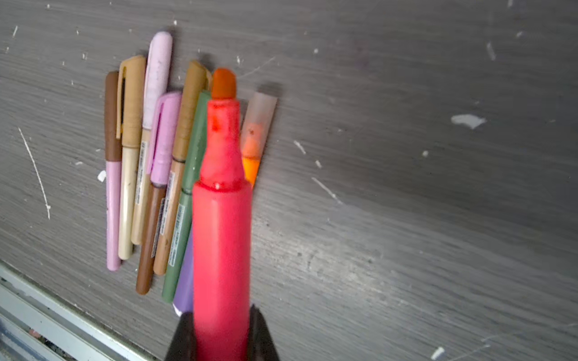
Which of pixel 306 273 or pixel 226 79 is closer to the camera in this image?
pixel 226 79

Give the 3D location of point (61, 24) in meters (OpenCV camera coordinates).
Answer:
(-0.171, -0.111, 0.191)

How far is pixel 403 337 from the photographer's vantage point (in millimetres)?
191

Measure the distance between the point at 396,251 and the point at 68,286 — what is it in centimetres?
25.4

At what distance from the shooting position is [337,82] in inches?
6.73

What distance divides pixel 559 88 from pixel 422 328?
0.408 feet

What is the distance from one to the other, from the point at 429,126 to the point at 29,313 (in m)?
0.348

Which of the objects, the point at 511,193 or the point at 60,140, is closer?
the point at 511,193

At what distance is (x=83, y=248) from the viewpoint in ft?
0.733

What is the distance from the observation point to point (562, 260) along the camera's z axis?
17.2 centimetres

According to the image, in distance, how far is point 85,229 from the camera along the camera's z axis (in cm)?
22.0

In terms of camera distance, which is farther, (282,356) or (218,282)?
(282,356)

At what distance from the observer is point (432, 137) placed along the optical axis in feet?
0.556

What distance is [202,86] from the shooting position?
6.83 inches

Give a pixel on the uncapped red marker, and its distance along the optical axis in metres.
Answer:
[221, 237], 0.069 metres

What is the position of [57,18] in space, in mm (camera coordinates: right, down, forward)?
(-175, -116, 191)

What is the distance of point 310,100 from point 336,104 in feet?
0.046

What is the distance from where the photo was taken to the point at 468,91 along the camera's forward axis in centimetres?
16.4
